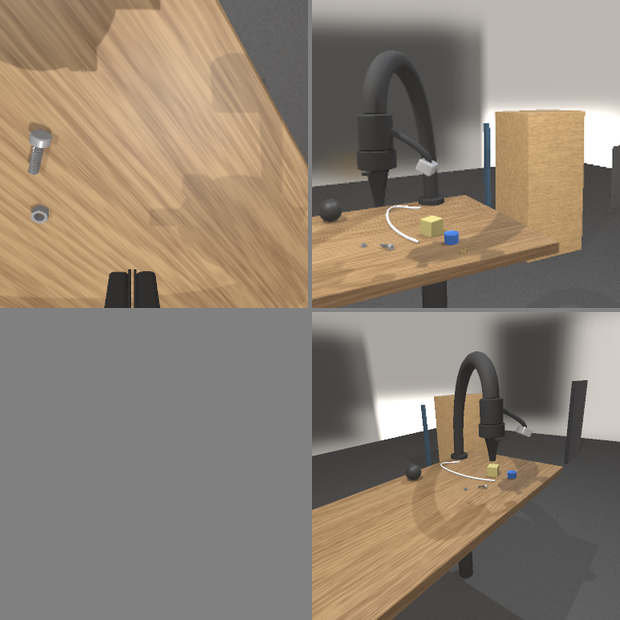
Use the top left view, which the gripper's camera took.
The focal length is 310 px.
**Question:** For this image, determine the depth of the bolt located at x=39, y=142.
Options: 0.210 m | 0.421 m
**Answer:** 0.210 m

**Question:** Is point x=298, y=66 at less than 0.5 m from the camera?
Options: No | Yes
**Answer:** No

